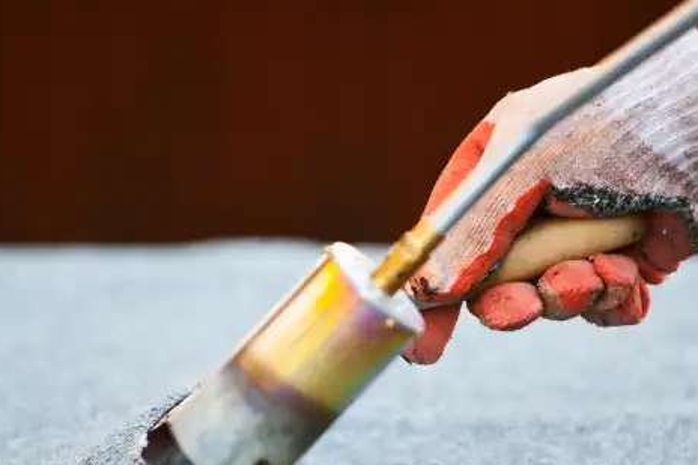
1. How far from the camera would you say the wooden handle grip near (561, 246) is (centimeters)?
Estimated at 131.7 centimeters.
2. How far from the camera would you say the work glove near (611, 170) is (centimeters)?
Estimated at 129.8 centimeters.
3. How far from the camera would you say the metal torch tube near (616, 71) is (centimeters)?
Estimated at 121.9 centimeters.
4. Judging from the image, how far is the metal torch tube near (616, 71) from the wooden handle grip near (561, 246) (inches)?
The distance is about 4.9 inches.
